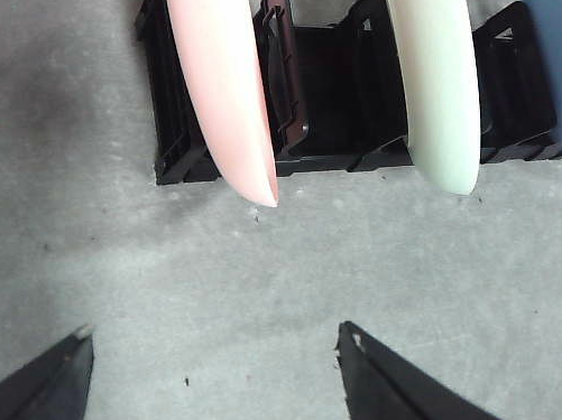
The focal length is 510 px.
Question: Give the straight-line distance between the black rack at (332, 76) and the tool tip. [centimeters]
Answer: Distance is 33 cm.

